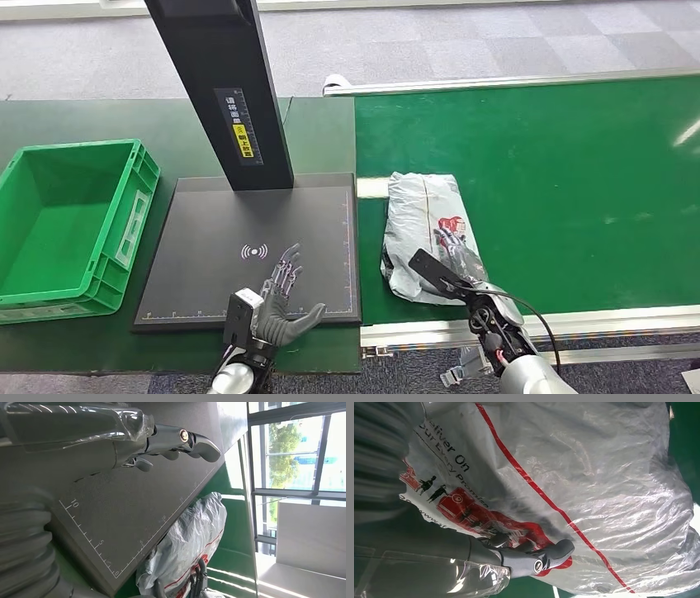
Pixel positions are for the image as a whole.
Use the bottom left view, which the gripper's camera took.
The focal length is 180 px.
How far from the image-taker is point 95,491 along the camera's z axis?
0.581 feet

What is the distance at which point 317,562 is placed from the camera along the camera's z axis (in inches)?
112.59

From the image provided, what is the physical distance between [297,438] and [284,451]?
0.25 metres

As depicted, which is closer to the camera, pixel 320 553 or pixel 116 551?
pixel 116 551

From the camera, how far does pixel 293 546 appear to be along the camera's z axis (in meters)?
3.04

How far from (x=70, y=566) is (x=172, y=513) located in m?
0.16

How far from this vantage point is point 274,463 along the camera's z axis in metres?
2.83

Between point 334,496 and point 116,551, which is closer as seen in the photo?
point 116,551

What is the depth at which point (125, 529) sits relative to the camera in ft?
0.70

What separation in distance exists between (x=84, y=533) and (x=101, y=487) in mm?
49

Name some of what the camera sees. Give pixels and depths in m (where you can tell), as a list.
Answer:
- package (192, 537)
- dark plate (135, 503): 0.222 m

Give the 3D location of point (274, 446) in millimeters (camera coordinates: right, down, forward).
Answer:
(1573, -863, 2712)

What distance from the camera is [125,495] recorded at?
0.686 ft

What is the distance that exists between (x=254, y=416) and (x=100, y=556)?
3.17m

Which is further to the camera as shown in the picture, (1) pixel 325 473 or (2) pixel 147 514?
(1) pixel 325 473

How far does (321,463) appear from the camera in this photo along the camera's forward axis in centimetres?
237.5

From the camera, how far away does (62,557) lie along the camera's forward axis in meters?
0.17

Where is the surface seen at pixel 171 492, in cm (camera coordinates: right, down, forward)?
(-0.4, -1.5, 28.0)
